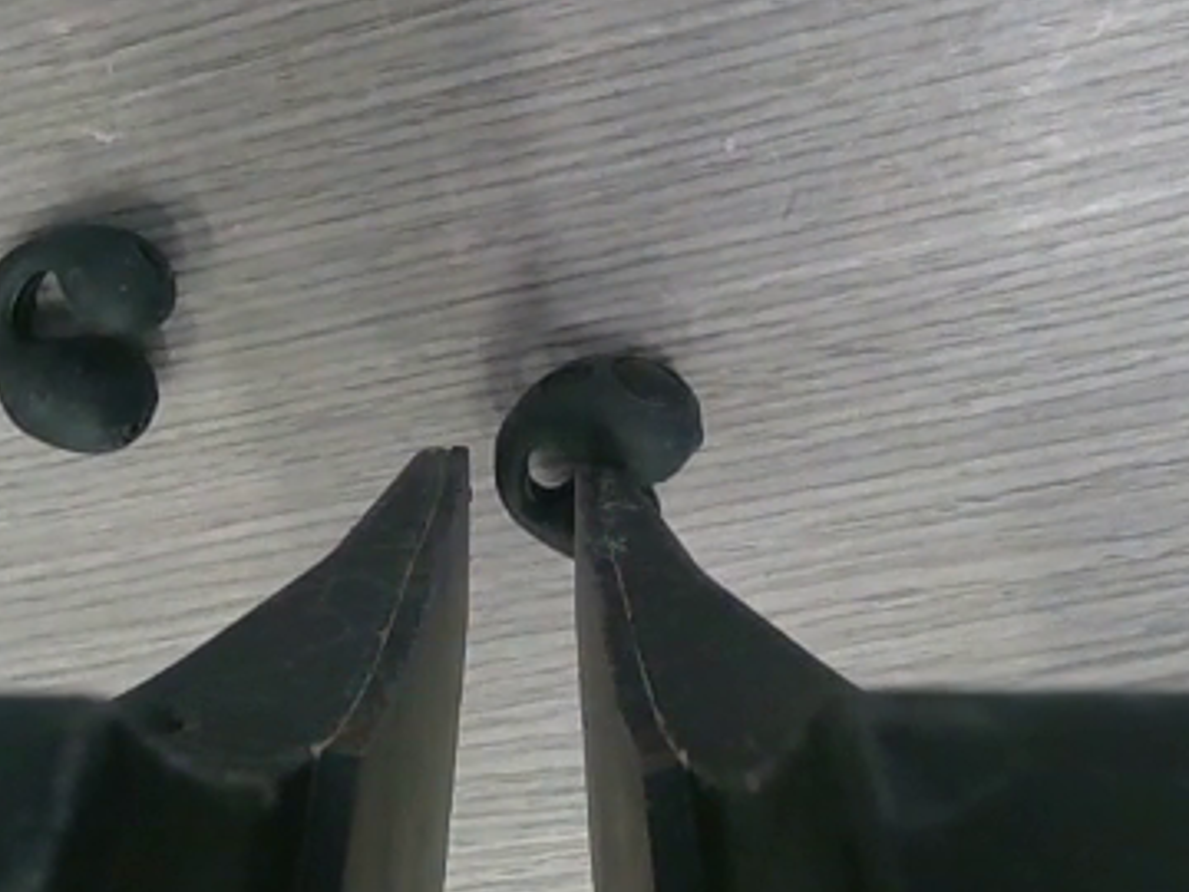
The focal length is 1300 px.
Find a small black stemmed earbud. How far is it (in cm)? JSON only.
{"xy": [77, 384], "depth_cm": 14.6}
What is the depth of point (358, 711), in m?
0.08
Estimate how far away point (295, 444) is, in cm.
16.2
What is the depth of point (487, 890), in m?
0.20
